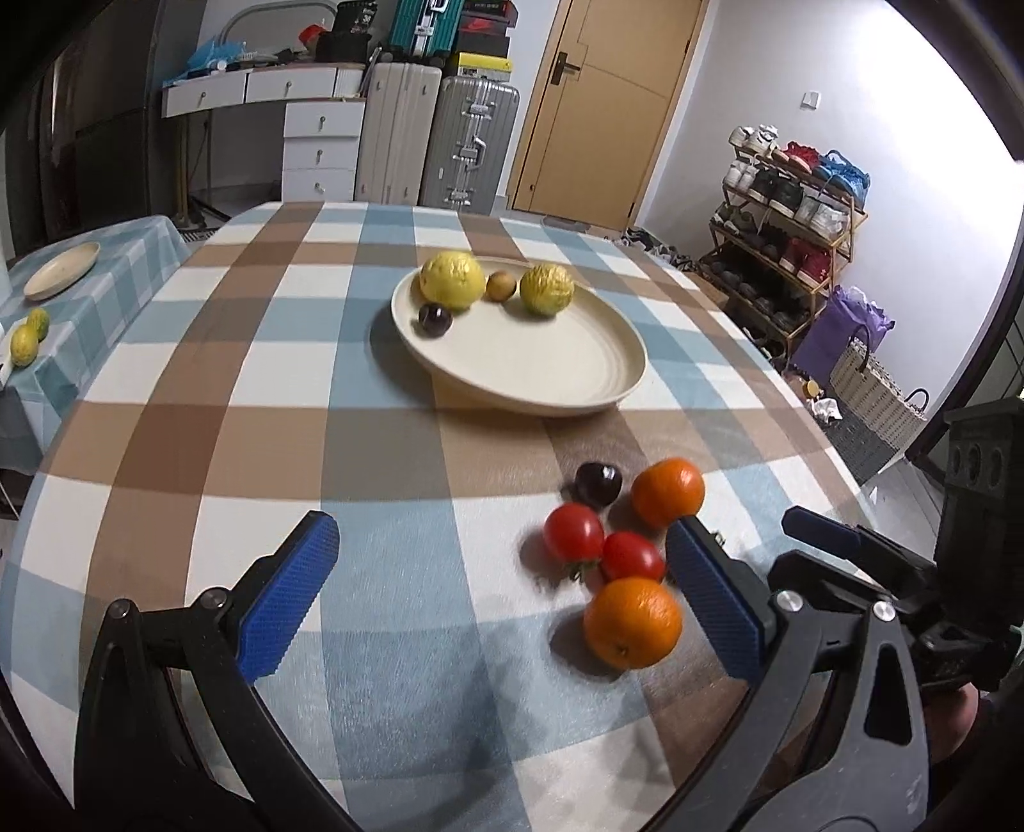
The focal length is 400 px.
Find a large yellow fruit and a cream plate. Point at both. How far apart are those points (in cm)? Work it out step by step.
Large yellow fruit: at (453, 281), depth: about 29.1 cm
Cream plate: at (581, 359), depth: about 31.4 cm
Offset across the image: about 11.6 cm
Depth offset = 31.4 - 29.1 = 2.3 cm
Distance = sqrt(offset across the image^2 + depth offset^2) = sqrt(11.6^2 + 2.3^2) = 11.8 cm
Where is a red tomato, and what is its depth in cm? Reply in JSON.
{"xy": [574, 536], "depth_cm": 16.6}
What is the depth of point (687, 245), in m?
2.196
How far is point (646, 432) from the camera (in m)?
0.272
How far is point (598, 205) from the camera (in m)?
2.447
